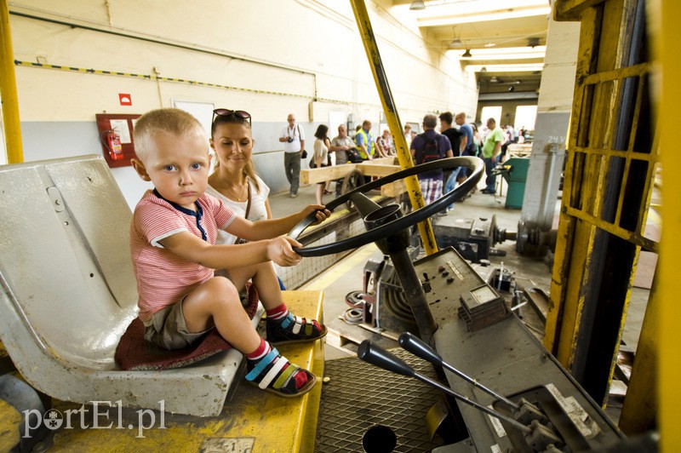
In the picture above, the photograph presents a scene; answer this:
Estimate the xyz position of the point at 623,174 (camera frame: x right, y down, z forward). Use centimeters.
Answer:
(97, -18, 112)

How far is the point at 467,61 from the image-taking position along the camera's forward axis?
59.8 ft

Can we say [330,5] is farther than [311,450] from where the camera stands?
Yes

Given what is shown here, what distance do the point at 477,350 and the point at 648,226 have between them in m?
2.91

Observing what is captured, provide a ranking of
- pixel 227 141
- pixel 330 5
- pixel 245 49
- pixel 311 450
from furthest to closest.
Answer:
pixel 330 5 > pixel 245 49 > pixel 227 141 > pixel 311 450

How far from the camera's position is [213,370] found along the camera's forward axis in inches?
40.0

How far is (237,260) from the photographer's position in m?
1.05

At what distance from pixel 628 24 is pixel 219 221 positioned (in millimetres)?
1667

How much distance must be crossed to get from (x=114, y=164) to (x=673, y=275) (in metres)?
4.61

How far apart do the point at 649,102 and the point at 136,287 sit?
209cm

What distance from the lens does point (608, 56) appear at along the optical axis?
115 cm

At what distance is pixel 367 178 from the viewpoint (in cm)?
588

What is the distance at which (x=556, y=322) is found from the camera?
4.66ft

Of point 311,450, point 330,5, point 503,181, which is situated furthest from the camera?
point 503,181

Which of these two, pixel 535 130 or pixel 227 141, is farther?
pixel 535 130

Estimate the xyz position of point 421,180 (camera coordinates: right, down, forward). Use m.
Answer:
(1.14, -0.65, 4.57)

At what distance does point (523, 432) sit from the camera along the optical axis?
79cm

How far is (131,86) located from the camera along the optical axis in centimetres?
391

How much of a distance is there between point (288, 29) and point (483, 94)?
24.5 metres

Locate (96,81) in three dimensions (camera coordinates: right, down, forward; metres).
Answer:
(-2.67, -1.59, 3.57)

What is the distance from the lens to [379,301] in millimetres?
2180

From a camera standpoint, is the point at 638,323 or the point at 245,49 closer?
the point at 638,323

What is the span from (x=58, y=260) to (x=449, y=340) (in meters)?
1.42
